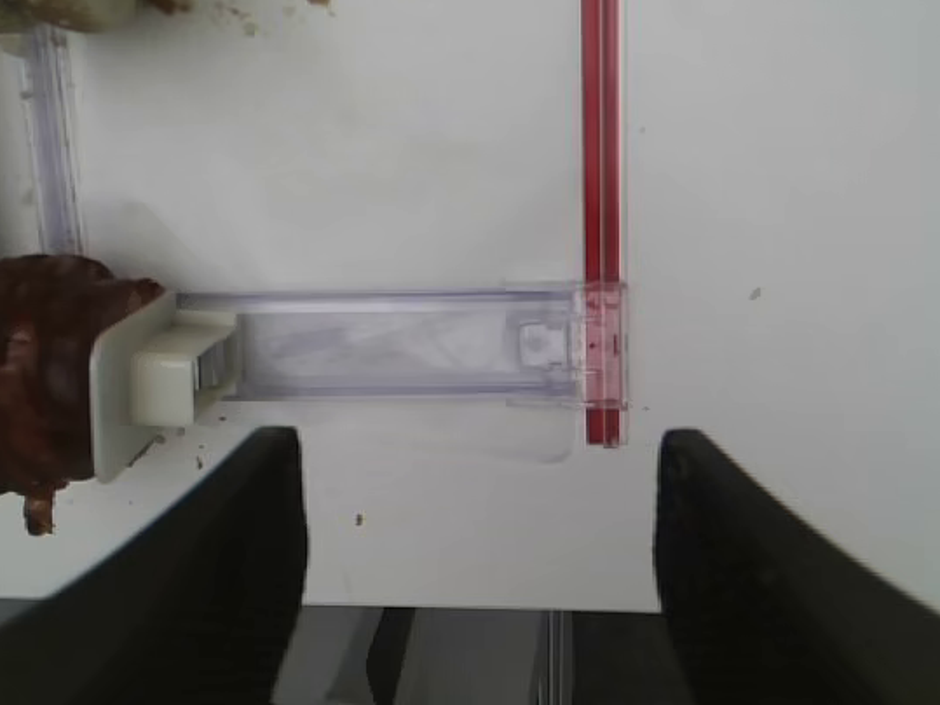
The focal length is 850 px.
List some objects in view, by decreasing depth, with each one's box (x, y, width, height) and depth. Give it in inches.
clear plastic rail: [178, 284, 446, 124]; 10.1 in
white plastic holder: [89, 293, 152, 190]; 8.7 in

